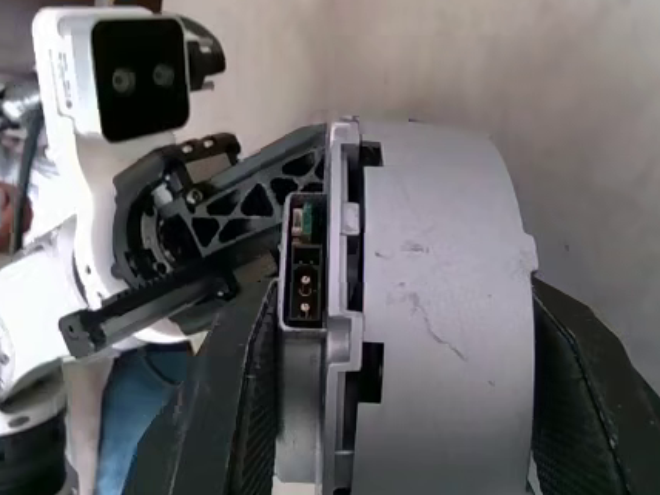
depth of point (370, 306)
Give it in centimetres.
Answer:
7.9 cm
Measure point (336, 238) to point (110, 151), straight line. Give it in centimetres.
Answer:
12.5 cm
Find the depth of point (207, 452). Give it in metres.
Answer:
0.066 m
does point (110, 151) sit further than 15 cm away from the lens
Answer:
yes
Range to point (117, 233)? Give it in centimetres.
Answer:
17.5 cm
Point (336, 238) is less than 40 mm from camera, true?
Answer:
no
